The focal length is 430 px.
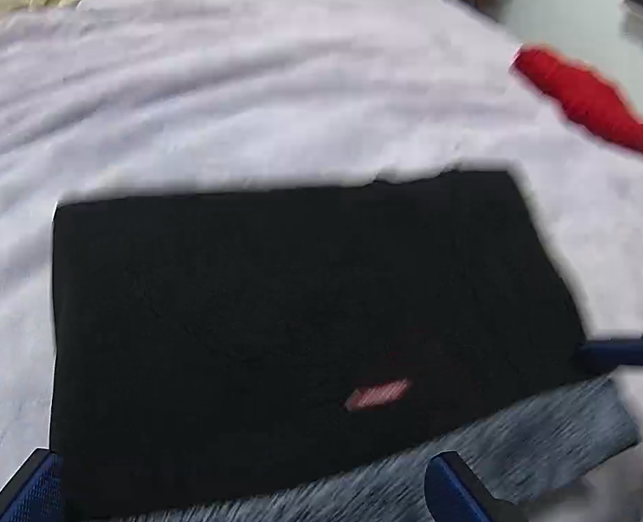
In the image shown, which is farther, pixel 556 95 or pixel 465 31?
pixel 465 31

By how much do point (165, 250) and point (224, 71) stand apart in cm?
35.1

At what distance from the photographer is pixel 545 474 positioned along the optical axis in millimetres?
151

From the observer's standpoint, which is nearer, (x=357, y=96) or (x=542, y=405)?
(x=542, y=405)

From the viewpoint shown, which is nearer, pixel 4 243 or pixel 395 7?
pixel 4 243

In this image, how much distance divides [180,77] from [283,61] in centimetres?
14.4

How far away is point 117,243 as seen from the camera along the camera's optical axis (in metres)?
0.192

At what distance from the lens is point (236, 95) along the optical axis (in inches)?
16.86

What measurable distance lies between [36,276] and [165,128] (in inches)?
7.78

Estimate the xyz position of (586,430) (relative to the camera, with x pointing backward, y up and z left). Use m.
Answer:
(-0.164, -0.071, -0.129)

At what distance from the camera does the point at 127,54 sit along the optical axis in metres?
0.478

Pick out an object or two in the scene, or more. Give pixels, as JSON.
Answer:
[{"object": "black pants", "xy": [296, 300]}, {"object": "small red label", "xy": [377, 394]}]

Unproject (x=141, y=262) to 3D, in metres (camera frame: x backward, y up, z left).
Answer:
(-0.185, 0.001, 0.082)

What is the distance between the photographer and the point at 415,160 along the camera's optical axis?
0.397m

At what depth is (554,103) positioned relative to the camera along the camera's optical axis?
2.074 feet

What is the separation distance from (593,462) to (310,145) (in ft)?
1.059

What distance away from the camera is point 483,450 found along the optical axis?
14.3 centimetres

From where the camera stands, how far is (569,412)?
6.55 inches
